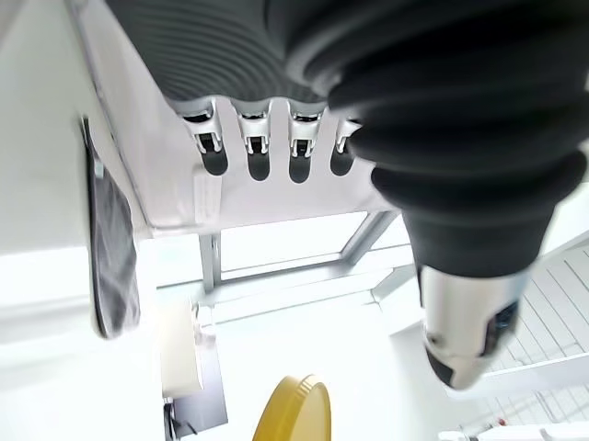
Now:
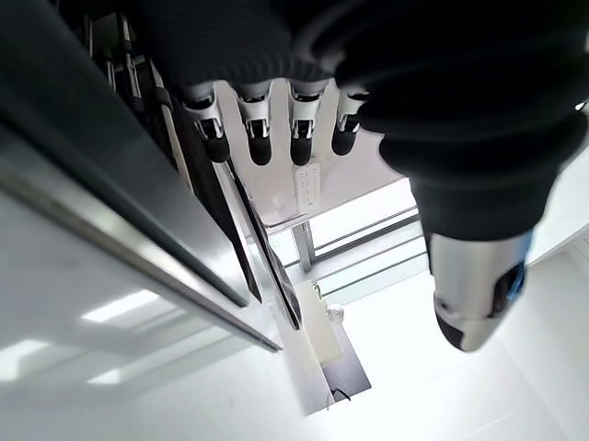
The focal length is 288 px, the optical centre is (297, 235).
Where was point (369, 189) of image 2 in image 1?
[274, 219]
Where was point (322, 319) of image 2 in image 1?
[188, 341]
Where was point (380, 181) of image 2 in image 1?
[286, 214]
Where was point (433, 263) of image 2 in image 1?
on the gripper
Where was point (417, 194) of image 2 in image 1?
on the gripper
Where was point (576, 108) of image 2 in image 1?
on the gripper
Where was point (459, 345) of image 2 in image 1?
on the gripper
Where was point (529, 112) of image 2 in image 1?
on the gripper
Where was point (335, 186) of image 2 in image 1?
[238, 205]
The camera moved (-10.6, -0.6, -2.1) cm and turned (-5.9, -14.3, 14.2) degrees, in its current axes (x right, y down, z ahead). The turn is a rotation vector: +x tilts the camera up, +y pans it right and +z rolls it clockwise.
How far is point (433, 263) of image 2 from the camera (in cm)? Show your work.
Same point in image 1: it moves with the camera, so can't triangulate
Estimated depth ≈ 7.9 cm
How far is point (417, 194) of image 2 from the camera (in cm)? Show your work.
Same point in image 1: it moves with the camera, so can't triangulate
Estimated depth ≈ 6.9 cm
